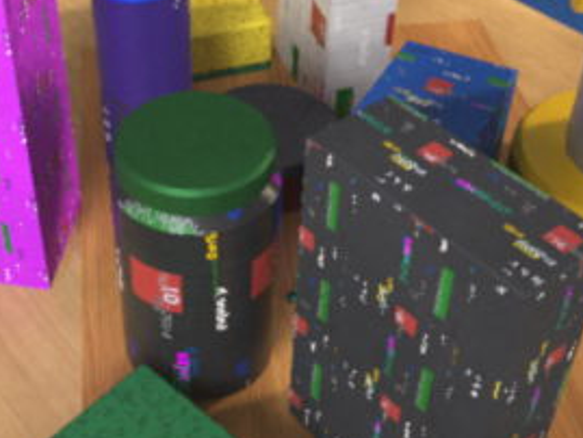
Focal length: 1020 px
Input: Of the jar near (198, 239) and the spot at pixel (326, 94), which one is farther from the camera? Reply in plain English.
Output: The more distant is the spot at pixel (326, 94).
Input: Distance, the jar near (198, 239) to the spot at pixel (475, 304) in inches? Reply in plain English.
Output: roughly 4.5 in
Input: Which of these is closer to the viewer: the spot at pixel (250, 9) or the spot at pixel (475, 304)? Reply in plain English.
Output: That's the spot at pixel (475, 304).
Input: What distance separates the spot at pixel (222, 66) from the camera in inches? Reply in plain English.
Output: 26.4 in.
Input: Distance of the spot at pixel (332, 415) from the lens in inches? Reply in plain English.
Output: That's 18.2 in.
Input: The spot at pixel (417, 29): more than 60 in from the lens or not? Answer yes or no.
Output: no
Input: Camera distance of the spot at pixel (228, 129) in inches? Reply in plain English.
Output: It's about 16.8 in away.
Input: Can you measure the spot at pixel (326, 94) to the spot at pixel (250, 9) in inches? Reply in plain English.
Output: 3.4 in or so.
